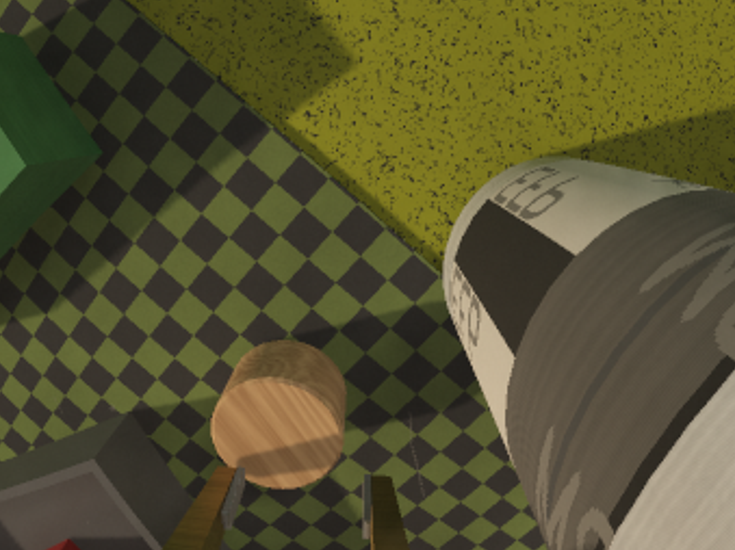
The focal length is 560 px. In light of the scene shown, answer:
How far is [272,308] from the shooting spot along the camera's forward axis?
0.165 meters

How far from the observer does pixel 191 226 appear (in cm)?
15.8

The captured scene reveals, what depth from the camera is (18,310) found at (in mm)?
166

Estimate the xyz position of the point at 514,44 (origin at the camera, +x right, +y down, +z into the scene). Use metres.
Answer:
(0.043, -0.066, 0.147)

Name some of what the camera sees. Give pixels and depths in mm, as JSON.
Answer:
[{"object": "tray", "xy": [98, 531], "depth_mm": 188}, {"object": "cylinder", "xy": [282, 414], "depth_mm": 144}]

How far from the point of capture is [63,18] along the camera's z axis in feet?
0.459

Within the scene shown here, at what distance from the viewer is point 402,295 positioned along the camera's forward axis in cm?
16.4

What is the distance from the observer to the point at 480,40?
14.6 cm

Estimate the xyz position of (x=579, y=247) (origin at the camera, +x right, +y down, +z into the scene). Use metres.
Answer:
(0.033, -0.004, 0.082)

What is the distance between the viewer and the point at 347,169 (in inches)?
6.15

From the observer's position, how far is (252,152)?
15.3 centimetres
